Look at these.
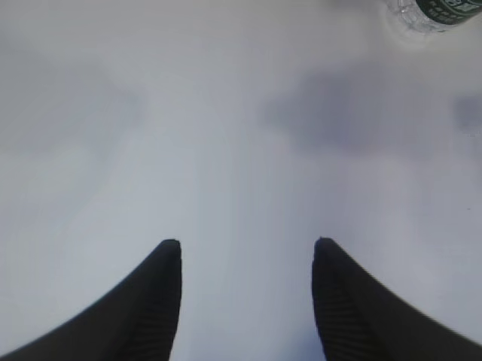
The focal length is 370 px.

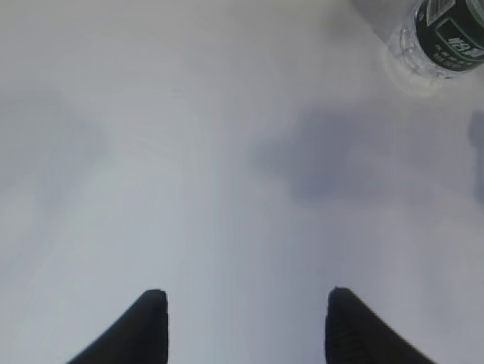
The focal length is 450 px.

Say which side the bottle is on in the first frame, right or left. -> Right.
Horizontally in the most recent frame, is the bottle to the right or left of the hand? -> Right.
